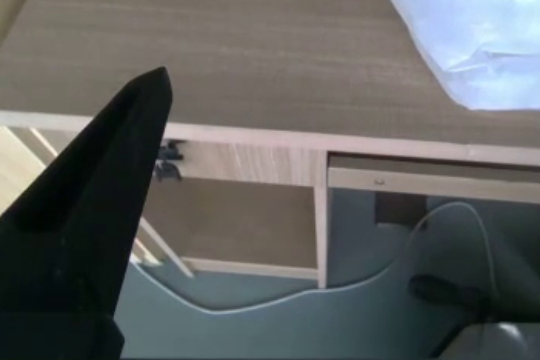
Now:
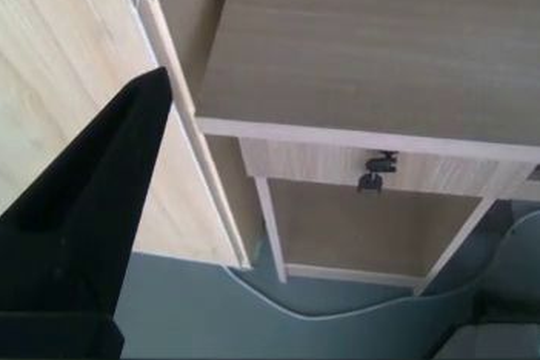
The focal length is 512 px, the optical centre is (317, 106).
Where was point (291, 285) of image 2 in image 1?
[198, 279]
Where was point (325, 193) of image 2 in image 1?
[229, 187]
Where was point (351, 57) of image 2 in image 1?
[137, 48]
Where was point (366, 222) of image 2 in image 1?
[268, 215]
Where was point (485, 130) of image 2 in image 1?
[249, 116]
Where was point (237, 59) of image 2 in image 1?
[24, 51]
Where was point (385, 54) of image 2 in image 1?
[171, 44]
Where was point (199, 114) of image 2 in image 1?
out of view
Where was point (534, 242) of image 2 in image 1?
[445, 234]
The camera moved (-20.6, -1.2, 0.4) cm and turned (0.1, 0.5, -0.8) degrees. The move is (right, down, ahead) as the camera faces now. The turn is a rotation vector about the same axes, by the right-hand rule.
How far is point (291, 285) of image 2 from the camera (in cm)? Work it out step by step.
Match in image 1: (198, 279)
Lens distortion: small
Corrected for the turn = (198, 279) rotated by (-0.1, -0.5, 0.8) degrees = (191, 279)
Disparity in x = 191 − 291 = -100 px
Pixels from centre = 191 − 317 = -126 px
Depth = (focal length × move right − pixels from centre × move ahead) ÷ disparity = (512 × (-20.6) − (-126) × 0.4) ÷ (-100) = (-10547.2 − (-50.4)) ÷ (-100) = -10496.8 ÷ (-100) = 105.0 cm
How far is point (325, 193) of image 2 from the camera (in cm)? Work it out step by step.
Match in image 1: (229, 187)
Lens distortion: small
Corrected for the turn = (229, 187) rotated by (-0.1, -0.5, 0.8) degrees = (223, 187)
Disparity in x = 223 − 325 = -102 px
Pixels from centre = 223 − 317 = -94 px
Depth = (focal length × move right − pixels from centre × move ahead) ÷ disparity = (512 × (-20.6) − (-94) × 0.4) ÷ (-102) = (-10547.2 − (-37.6)) ÷ (-102) = -10509.6 ÷ (-102) = 103.0 cm
